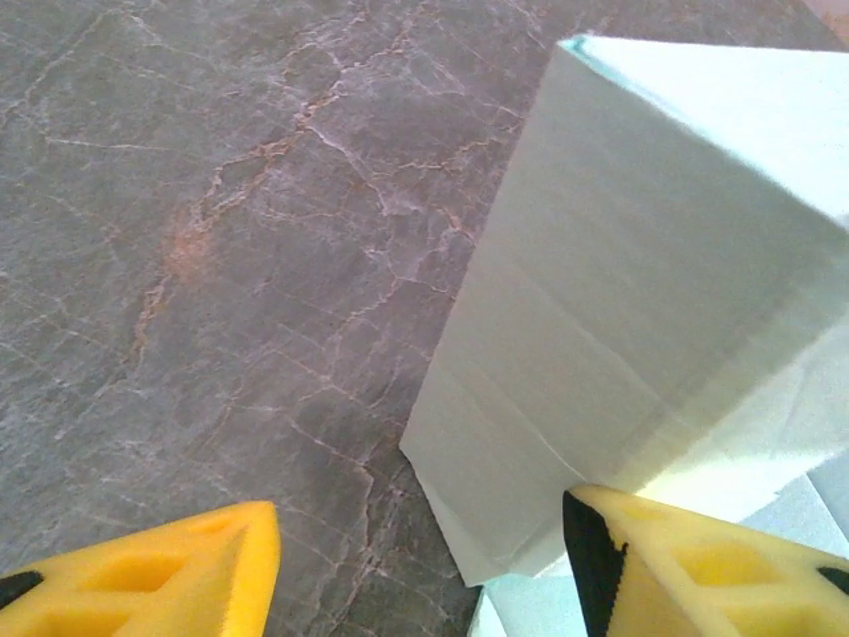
Query: Robot, how far are your fingertips from the paper box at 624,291? Answer in centimetres.
Result: The separation between the fingertips and the paper box measures 5.2cm.
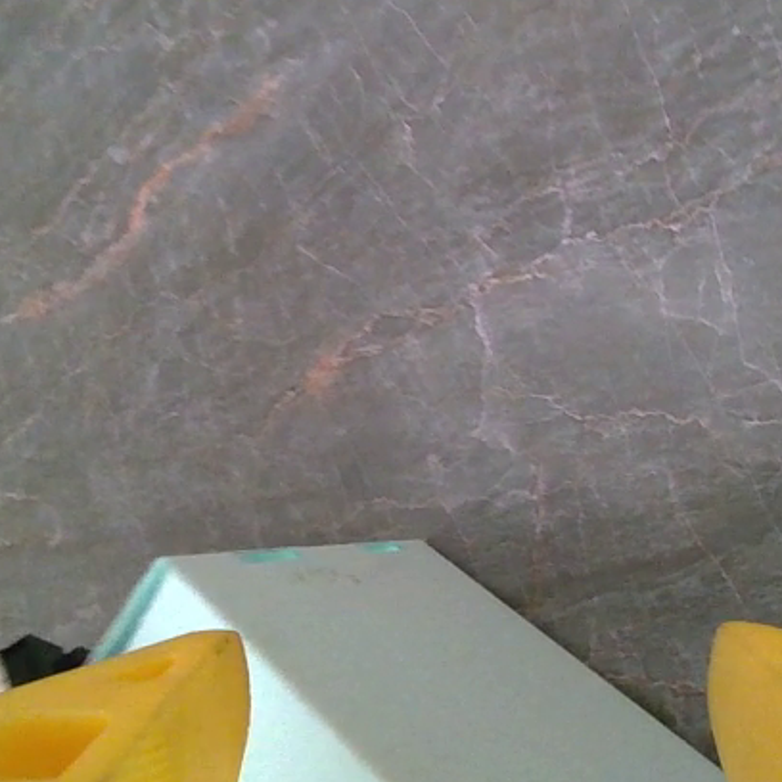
Query: Robot, how far are your fingertips from the card at 407,673? Answer in centimetres.
Result: The separation between the fingertips and the card at 407,673 measures 5.9cm.
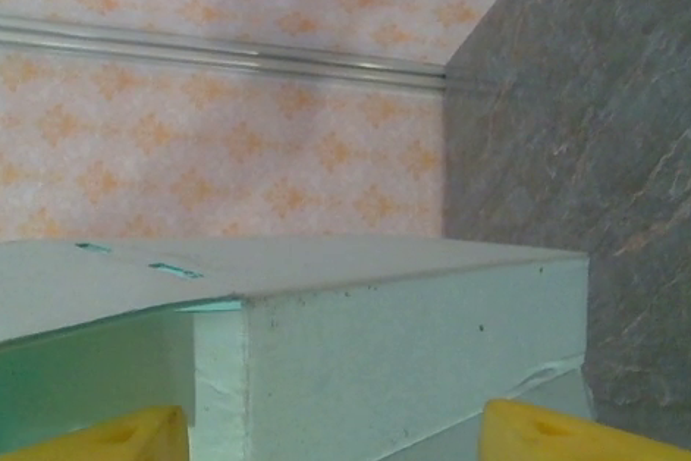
Query: Robot, how far are your fingertips from the box at 396,366? Answer in centimetres.
Result: The separation between the fingertips and the box at 396,366 measures 3.8cm.
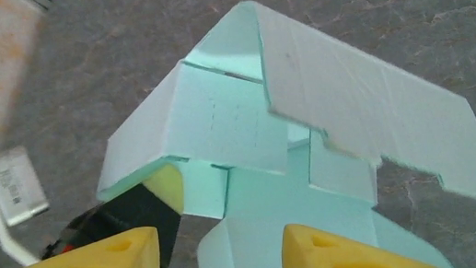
Query: Robot, how far are your fingertips from the white tag at 6,197? Answer in centimetres.
Result: The separation between the fingertips and the white tag at 6,197 measures 15.8cm.
